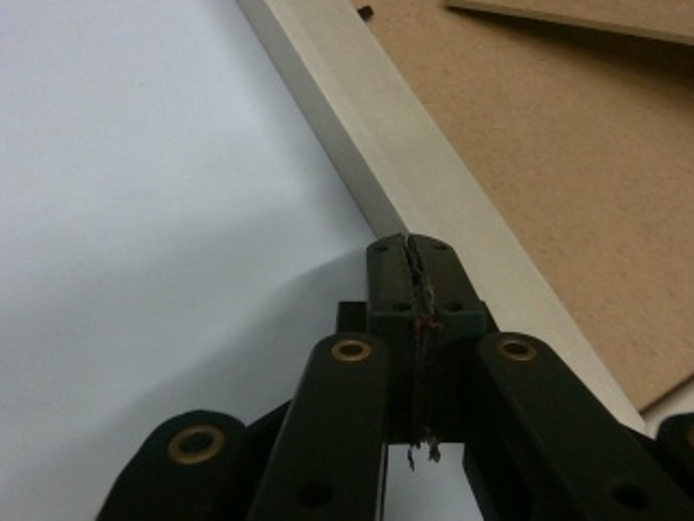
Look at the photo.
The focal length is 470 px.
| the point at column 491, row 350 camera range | 0.070 m. |
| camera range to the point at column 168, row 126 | 0.135 m. |
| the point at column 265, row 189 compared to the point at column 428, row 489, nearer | The point at column 428, row 489. |
